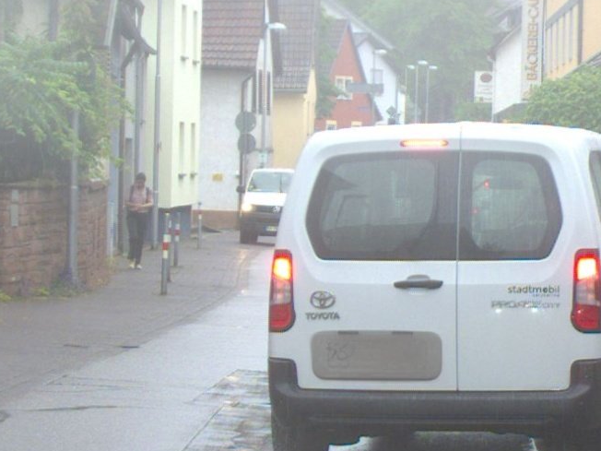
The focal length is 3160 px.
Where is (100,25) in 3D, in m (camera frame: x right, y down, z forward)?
(-2.41, -2.40, 38.25)

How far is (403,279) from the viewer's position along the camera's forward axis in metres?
15.4

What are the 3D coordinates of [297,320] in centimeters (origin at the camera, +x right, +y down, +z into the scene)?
(-2, 46, 1547)

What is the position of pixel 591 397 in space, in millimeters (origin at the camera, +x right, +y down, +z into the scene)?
(1410, 828, 15303)

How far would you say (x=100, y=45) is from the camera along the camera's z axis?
126ft

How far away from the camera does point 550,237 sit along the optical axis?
49.9 ft

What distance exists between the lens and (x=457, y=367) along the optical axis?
15356mm

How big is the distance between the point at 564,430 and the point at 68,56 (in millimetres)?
18103

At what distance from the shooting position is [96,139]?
37721 millimetres

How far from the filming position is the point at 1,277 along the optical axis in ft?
119

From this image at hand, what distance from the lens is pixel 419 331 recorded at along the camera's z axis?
15.4 meters

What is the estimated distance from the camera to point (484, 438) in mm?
15411

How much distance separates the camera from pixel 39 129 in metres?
37.5

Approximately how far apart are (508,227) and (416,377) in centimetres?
86
